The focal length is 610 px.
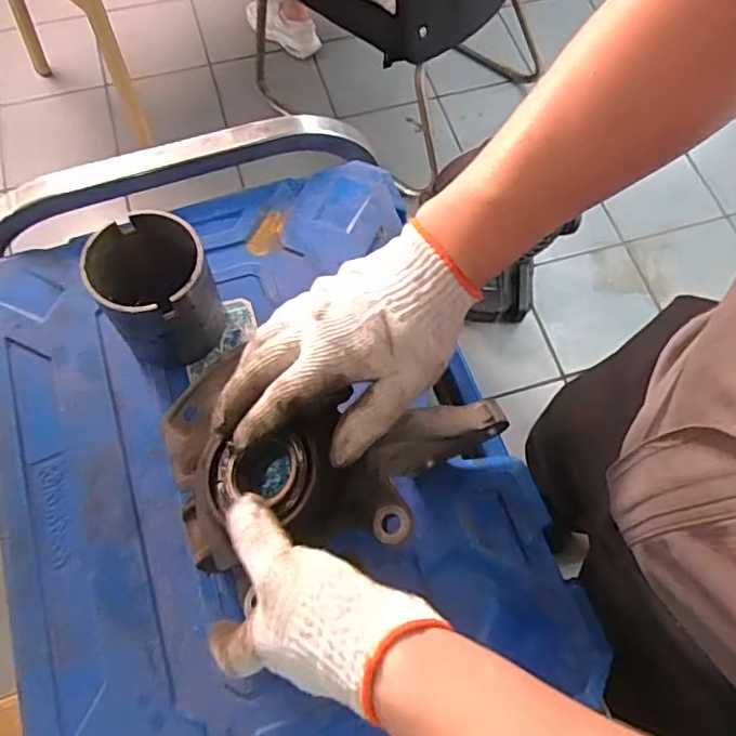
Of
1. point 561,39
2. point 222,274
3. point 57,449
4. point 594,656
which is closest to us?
point 594,656

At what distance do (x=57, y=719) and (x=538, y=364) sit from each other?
48.64 inches

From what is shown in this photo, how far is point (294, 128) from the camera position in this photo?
593mm

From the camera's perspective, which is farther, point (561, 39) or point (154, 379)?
point (561, 39)

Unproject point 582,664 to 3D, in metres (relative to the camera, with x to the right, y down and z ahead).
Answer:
(0.150, 0.207, 0.424)

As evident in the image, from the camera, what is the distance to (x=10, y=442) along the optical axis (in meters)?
0.507

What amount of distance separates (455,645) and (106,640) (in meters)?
0.290

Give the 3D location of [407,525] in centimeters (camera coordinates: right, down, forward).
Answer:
(2.5, 10.0, 38.3)

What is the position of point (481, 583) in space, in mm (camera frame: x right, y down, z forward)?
(84, 160, 450)

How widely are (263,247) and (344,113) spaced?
154.5cm

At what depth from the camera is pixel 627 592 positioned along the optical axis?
0.554 metres

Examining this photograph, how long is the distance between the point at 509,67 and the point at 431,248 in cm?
171.6

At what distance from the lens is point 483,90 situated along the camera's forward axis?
5.957 feet

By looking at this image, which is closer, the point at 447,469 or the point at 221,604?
the point at 221,604

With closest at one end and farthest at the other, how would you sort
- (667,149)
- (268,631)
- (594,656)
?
(268,631), (667,149), (594,656)

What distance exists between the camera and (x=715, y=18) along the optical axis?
28.3cm

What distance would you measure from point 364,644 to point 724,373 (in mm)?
202

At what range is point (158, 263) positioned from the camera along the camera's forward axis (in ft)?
1.541

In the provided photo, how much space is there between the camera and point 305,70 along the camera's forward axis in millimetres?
1920

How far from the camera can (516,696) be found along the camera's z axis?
258 millimetres

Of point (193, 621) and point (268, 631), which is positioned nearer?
point (268, 631)

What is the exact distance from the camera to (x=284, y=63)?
1.899m

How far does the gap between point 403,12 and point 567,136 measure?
1.213 metres
